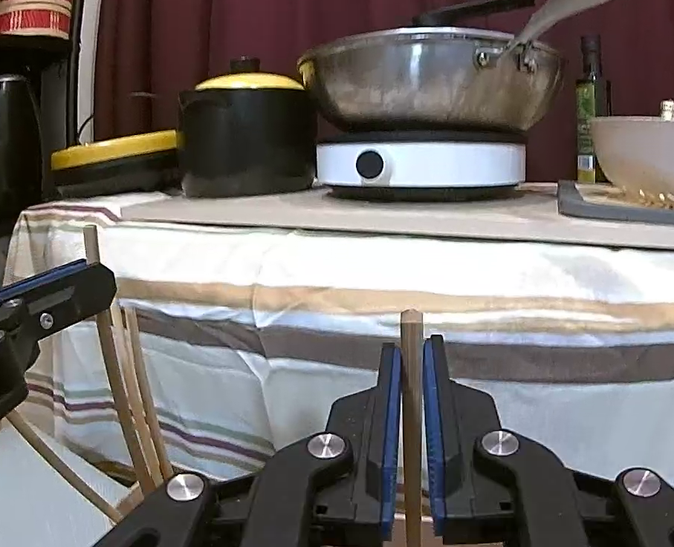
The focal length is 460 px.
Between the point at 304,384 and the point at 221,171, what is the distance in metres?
0.34

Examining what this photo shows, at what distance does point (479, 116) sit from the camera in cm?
41.0

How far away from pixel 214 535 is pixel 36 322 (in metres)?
0.10

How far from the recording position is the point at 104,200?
2.099 ft

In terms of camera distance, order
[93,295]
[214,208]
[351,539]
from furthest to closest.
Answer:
[214,208] → [93,295] → [351,539]

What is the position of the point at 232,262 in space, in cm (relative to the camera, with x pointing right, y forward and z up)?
(-9.8, 42.1, 1.0)

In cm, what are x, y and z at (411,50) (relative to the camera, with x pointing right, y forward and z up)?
(6.3, 37.5, 20.3)

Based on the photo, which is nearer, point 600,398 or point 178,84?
point 600,398

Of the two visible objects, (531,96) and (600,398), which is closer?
(600,398)

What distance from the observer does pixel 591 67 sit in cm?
55.9

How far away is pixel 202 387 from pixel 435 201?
0.31 meters

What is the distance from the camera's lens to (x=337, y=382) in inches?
14.20

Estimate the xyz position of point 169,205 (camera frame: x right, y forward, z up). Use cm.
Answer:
(-23.1, 58.6, 8.8)

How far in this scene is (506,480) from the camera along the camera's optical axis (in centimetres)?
7.1

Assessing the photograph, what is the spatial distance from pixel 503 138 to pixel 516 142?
0.03 metres

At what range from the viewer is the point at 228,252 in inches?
17.06

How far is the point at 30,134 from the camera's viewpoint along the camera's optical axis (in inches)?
32.43

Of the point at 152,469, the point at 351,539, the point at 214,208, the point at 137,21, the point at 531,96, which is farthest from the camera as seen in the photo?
the point at 137,21

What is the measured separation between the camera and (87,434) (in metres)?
0.56

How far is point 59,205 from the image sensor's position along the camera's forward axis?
657 millimetres

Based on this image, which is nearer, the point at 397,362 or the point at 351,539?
the point at 351,539

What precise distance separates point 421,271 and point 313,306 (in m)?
0.09

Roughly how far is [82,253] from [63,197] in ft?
0.83
